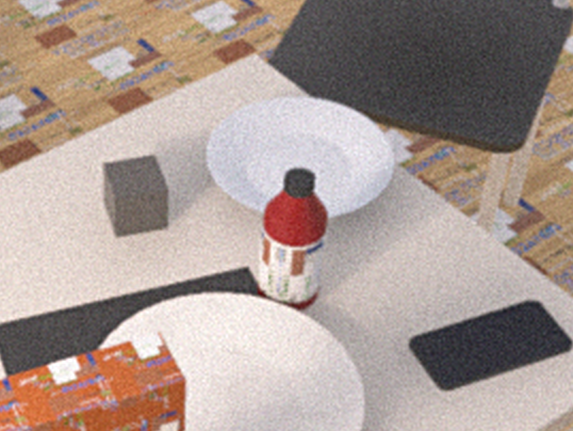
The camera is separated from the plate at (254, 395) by 1.4m.
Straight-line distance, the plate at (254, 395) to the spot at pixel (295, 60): 1.2m.
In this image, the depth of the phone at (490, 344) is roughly 1.4m.
